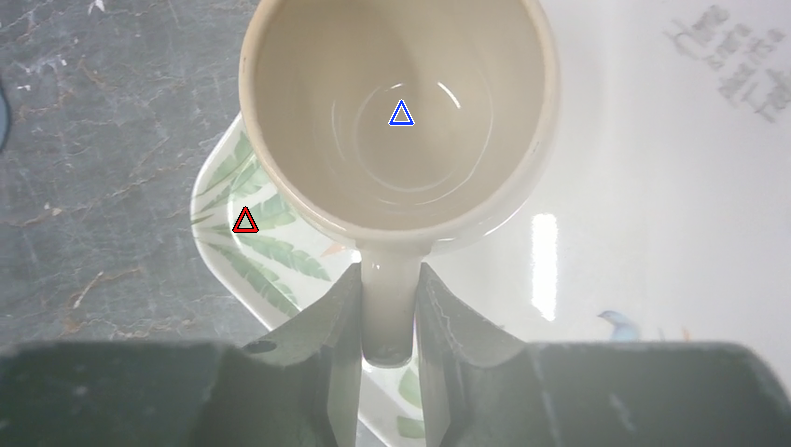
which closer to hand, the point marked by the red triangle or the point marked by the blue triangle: the point marked by the blue triangle
